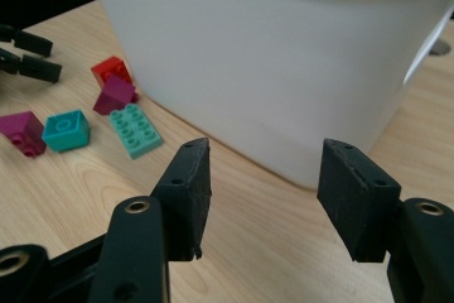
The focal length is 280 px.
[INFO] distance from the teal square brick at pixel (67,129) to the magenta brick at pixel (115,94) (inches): 2
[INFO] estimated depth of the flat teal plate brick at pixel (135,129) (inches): 10
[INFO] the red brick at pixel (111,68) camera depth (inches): 12
